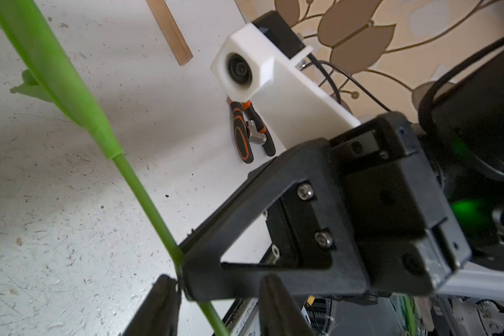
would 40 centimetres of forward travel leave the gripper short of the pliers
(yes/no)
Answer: No.
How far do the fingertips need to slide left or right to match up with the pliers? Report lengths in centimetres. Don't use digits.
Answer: Right by five centimetres.
